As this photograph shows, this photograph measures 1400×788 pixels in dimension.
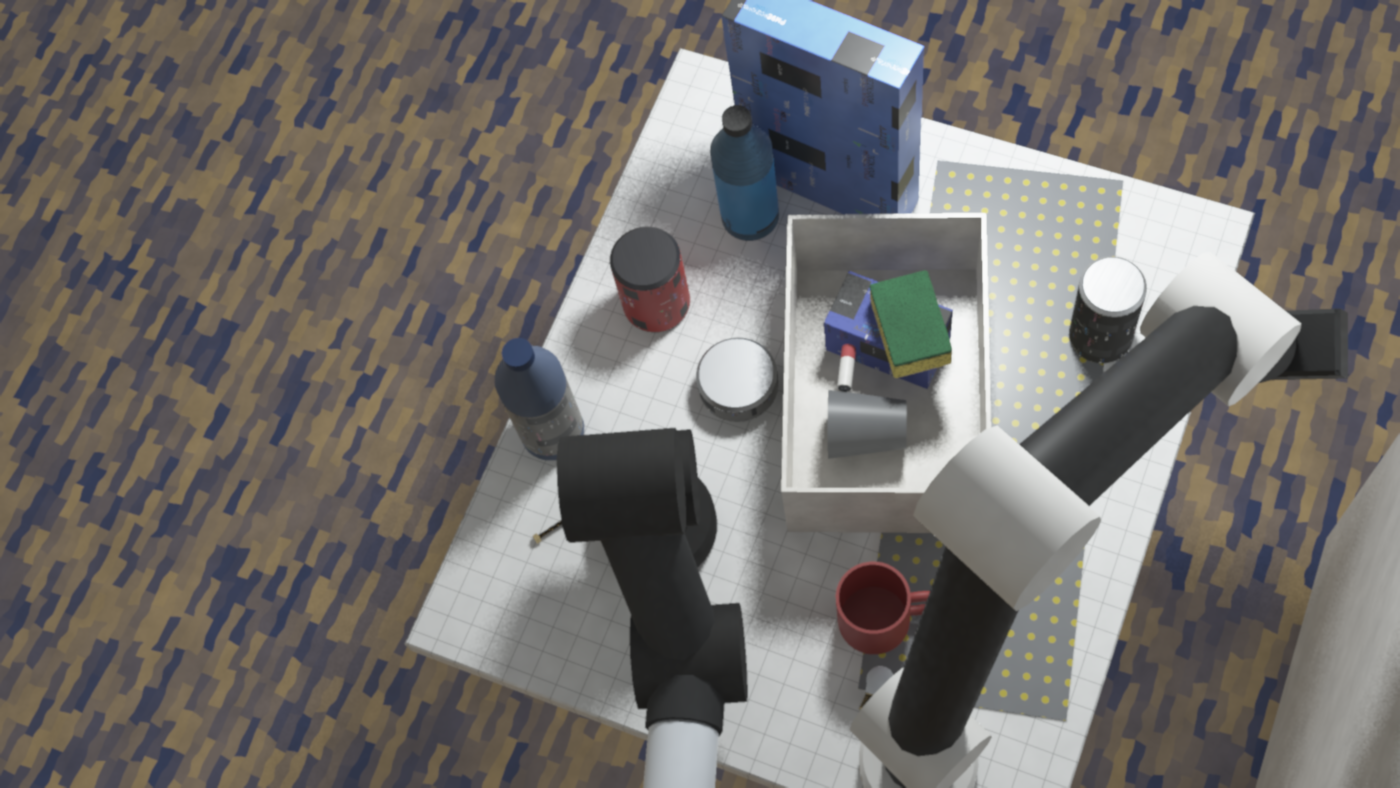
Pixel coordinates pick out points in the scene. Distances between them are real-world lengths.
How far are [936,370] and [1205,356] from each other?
1.746 ft

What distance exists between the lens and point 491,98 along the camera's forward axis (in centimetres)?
311.7

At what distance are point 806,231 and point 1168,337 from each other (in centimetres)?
56.2

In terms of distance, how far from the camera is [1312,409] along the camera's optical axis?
2.761 meters

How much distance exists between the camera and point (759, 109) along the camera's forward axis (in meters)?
1.885

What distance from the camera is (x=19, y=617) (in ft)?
9.274

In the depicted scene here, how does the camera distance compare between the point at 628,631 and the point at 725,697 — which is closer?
the point at 725,697

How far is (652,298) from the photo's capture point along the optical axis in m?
1.884

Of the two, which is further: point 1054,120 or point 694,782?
point 1054,120

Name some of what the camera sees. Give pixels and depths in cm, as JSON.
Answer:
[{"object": "bottle", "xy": [744, 176], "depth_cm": 186.8}]

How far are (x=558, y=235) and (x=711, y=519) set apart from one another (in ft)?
4.098

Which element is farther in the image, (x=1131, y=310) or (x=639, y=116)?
(x=639, y=116)

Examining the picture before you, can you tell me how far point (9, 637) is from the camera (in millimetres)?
2815

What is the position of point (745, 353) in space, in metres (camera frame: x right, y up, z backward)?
(0.047, 0.042, -1.906)

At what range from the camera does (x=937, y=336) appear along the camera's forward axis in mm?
1814

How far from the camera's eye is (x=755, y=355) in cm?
190.4

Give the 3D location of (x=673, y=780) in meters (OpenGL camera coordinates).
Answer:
(-0.023, -0.340, -1.604)

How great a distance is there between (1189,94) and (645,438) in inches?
69.04
